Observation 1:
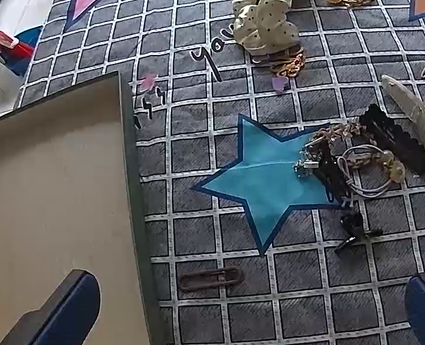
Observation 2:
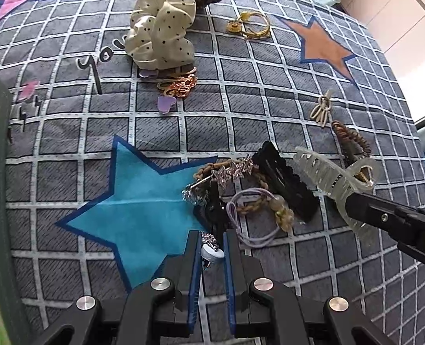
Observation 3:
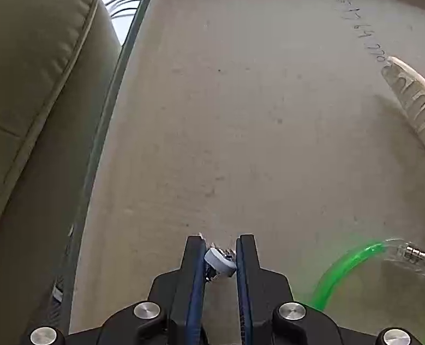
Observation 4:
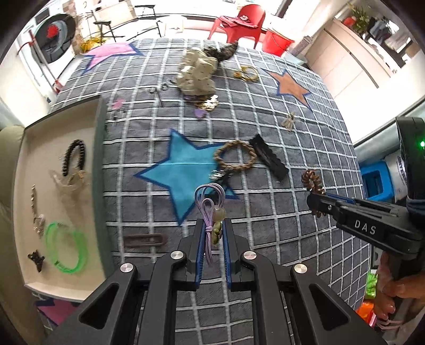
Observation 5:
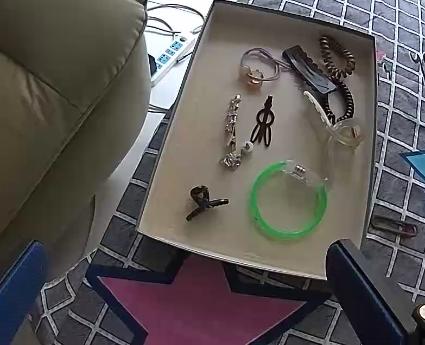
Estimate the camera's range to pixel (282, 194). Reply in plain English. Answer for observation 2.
Looks like 20.7 cm.
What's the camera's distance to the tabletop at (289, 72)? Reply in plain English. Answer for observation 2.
It's 26.6 cm away.
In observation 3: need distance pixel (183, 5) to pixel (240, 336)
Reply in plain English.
17.8 cm or so.
